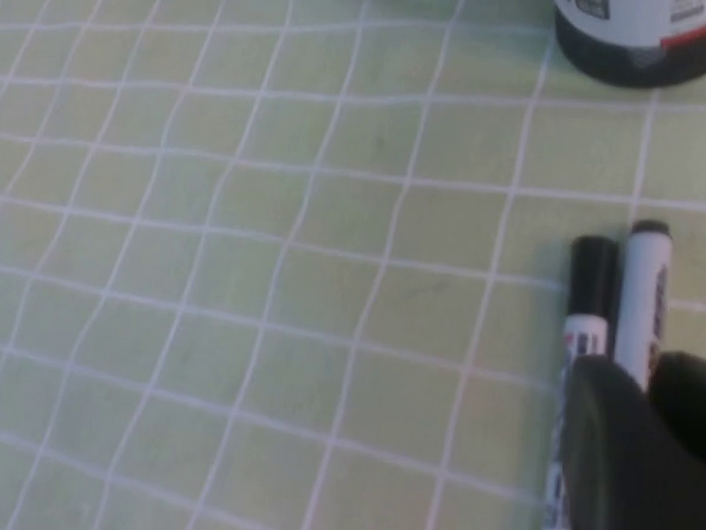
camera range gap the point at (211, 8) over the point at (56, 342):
5.7 cm.
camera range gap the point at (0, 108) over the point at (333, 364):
15.8 cm.
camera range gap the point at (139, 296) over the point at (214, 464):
5.2 cm.
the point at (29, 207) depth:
41.5 cm.
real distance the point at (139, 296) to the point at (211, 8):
17.8 cm.
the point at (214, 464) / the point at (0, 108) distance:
29.2 cm.
